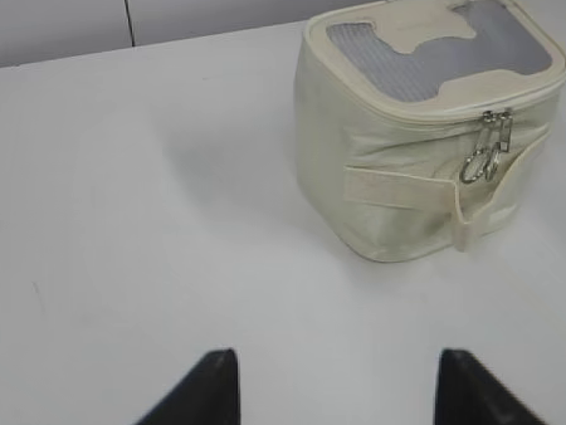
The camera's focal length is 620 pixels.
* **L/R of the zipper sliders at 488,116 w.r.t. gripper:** Right.
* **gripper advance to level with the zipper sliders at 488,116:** 24.9 centimetres.
